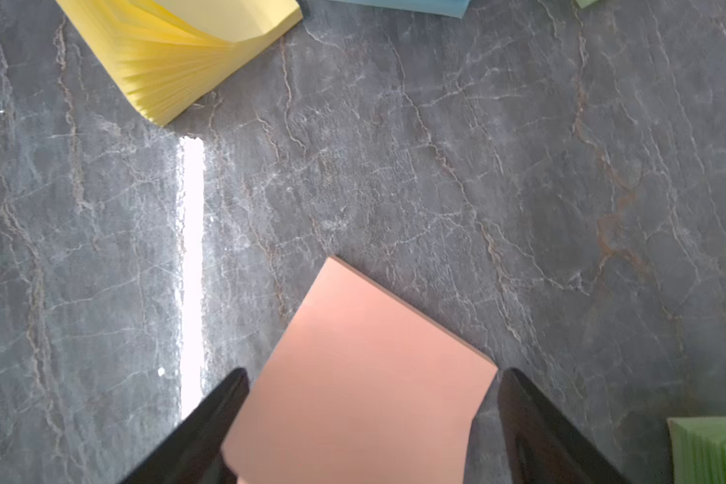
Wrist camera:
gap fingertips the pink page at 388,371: 2.5 cm
